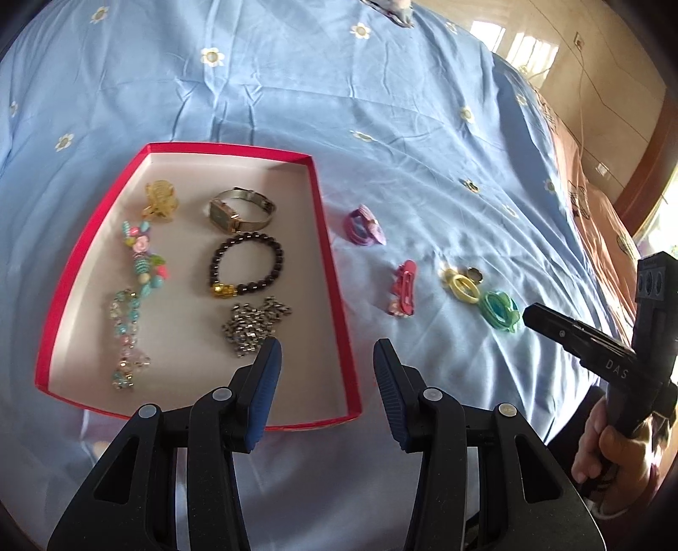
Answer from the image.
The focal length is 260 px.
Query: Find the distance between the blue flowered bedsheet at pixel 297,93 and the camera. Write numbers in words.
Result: forty-one centimetres
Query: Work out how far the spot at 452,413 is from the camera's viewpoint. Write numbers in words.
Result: seven centimetres
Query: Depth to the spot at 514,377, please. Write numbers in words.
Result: eighteen centimetres
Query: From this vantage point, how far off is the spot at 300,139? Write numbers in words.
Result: thirty-five centimetres
